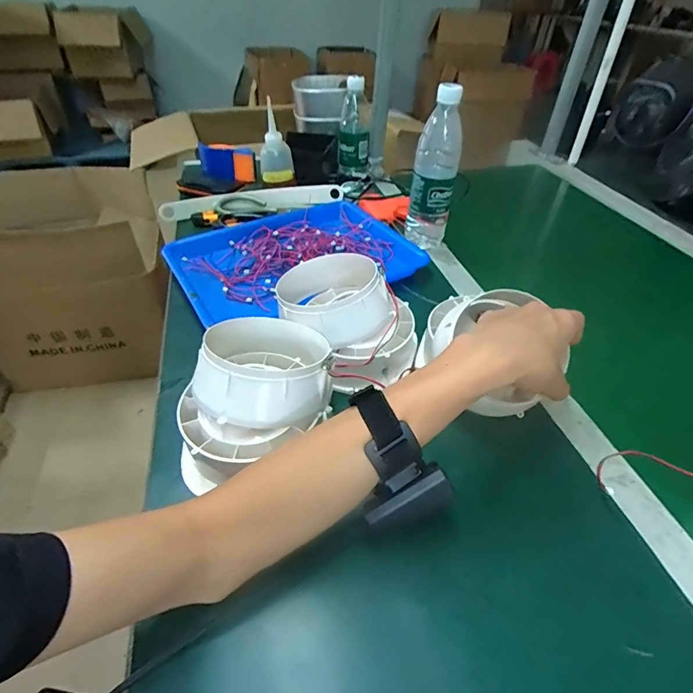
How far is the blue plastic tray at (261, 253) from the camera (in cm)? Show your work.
Edges: (182, 290), (402, 236)
True size ~ 34.4 cm
Size in pixels = sqrt((402 - 182)**2 + (290 - 236)**2) = 227 px
Focal length ~ 430 px
Distance = focal length * true size / size in pixels = 430 * 34.4 / 227 = 65.2 cm
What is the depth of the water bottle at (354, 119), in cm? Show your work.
Edges: (357, 75), (352, 173)
True size ~ 19.5 cm
Size in pixels = sqrt((357 - 352)**2 + (173 - 75)**2) = 98 px
Distance = focal length * true size / size in pixels = 430 * 19.5 / 98 = 85.6 cm
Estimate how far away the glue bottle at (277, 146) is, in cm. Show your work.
Edges: (268, 96), (279, 185)
True size ~ 16.2 cm
Size in pixels = sqrt((279 - 268)**2 + (185 - 96)**2) = 90 px
Distance = focal length * true size / size in pixels = 430 * 16.2 / 90 = 77.4 cm
